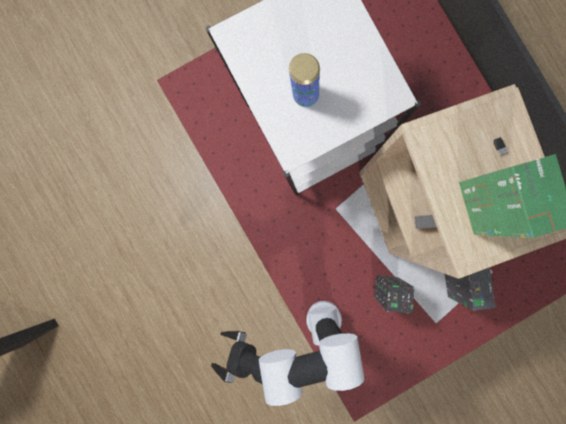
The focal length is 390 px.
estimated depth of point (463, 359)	177.6 cm.
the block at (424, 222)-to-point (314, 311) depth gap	26.2 cm.
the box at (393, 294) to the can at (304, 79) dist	64.3 cm.
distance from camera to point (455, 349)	120.1 cm.
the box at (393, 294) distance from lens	102.3 cm.
